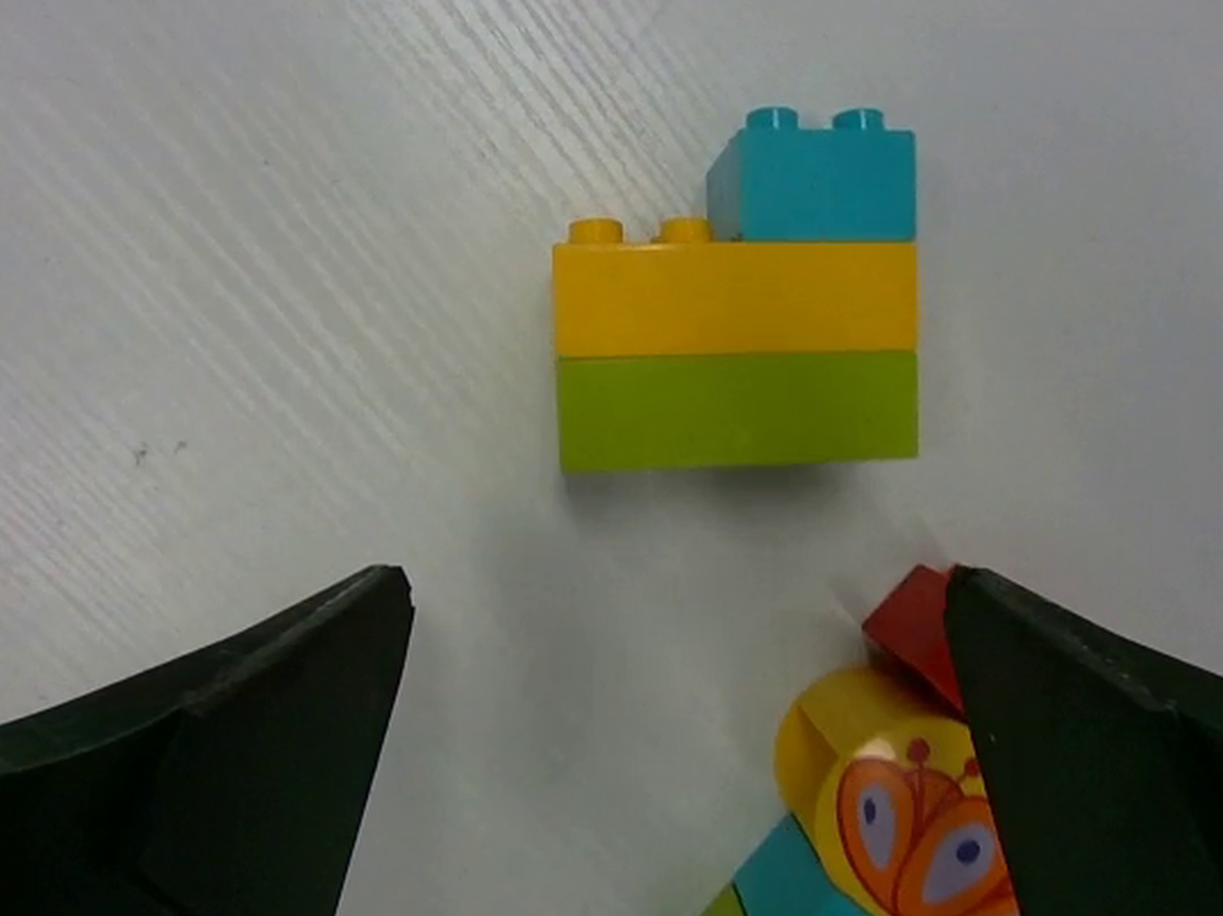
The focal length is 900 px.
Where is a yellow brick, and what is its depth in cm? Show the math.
Position in the image: (683, 294)
Opposite edges: (555, 287), (917, 287)
Size in pixels = 917 − 555 = 362 px
Real size ≈ 6.2 cm
Depth = focal length × real size / size in pixels = 900 × 6.2 / 362 = 15.4 cm
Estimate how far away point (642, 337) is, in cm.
14.9
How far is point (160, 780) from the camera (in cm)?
8.1
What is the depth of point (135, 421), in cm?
16.8
